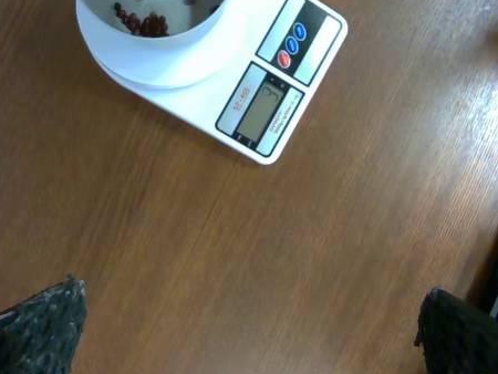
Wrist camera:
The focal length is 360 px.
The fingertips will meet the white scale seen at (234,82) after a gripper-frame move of 2.1 cm to the left, 1.0 cm up and 24.7 cm forward.
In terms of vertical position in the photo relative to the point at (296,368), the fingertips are further up.
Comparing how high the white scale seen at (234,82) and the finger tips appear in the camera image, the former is higher.
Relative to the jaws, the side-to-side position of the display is 1.0 cm to the right.
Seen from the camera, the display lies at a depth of 31.7 cm.
